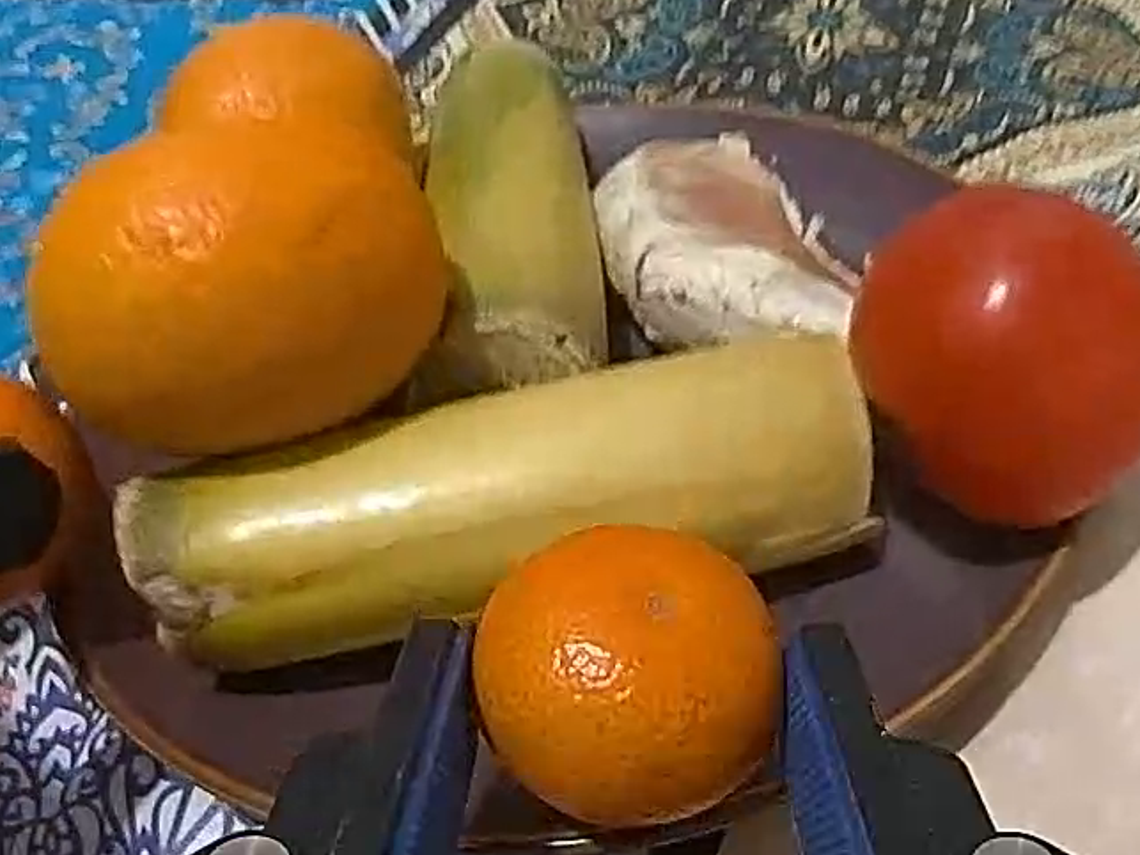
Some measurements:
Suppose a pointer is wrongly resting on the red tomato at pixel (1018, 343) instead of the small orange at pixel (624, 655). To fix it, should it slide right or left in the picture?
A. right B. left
B

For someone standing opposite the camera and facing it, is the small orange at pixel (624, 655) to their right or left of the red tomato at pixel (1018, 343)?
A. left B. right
B

